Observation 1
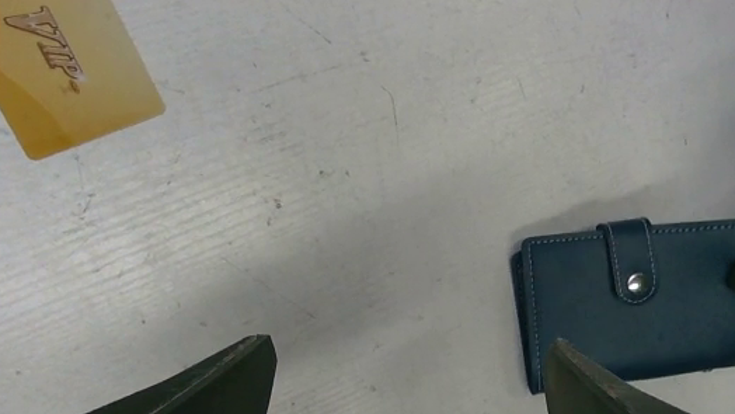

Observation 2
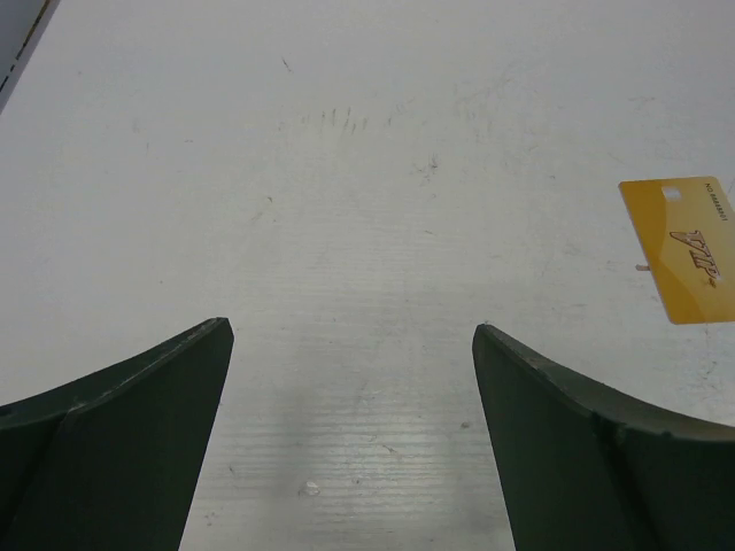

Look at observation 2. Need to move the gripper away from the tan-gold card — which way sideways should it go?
left

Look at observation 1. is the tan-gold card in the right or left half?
left

